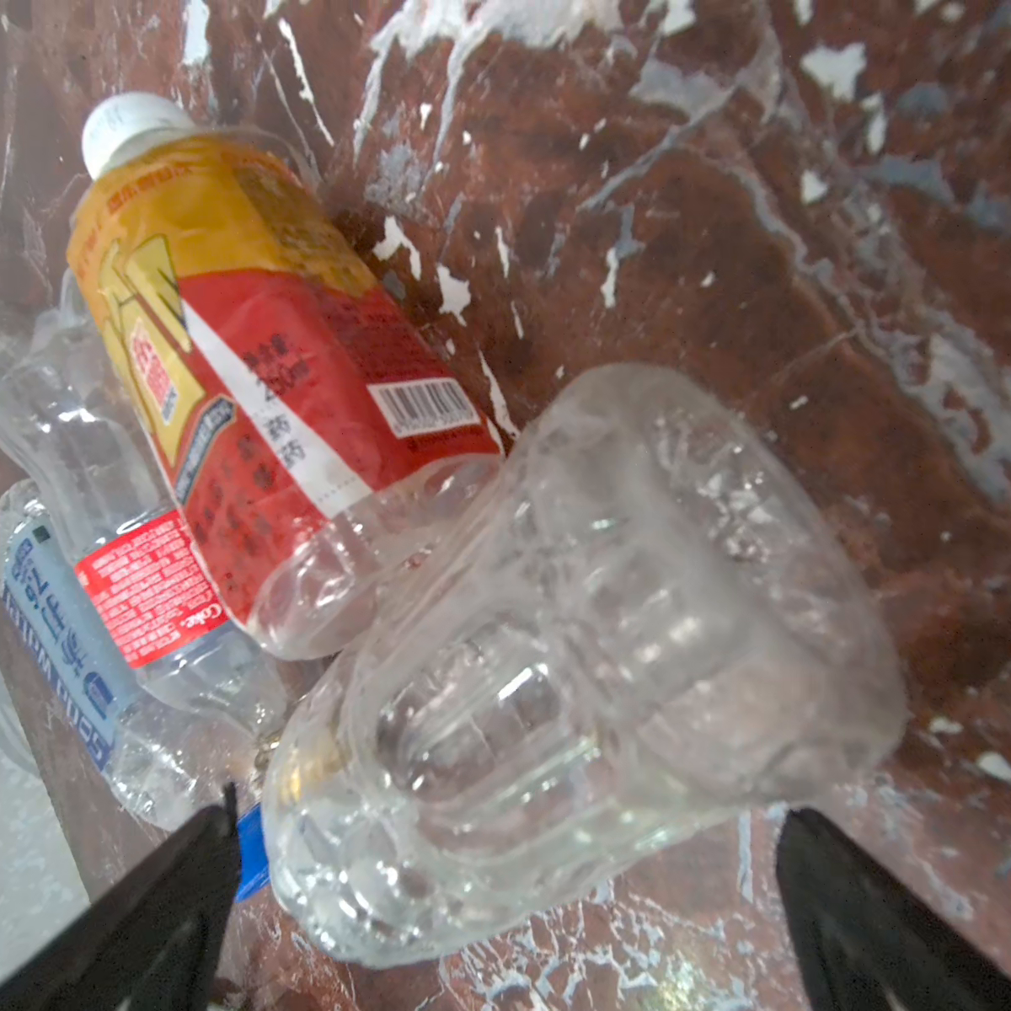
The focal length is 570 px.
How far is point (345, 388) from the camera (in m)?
0.102
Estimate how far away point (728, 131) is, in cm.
9.9
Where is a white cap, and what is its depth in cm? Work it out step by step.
Position in the image: (131, 114)
Edges: (82, 148), (171, 101)
Span in the image = √((171 − 82)² + (148 − 101)²) = 101 px
Actual span ≈ 2.4 cm
Distance from the camera = focal length × actual span ÷ span in the image = 570 × 2.4 ÷ 101 = 13.5 cm
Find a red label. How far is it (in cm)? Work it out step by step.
Position in the image: (153, 595)
Edges: (123, 535), (181, 647)
Span in the image = √((181 − 123)² + (647 − 535)²) = 126 px
Actual span ≈ 3.1 cm
Distance from the camera = focal length × actual span ÷ span in the image = 570 × 3.1 ÷ 126 = 14.0 cm
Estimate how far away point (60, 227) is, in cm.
25.5
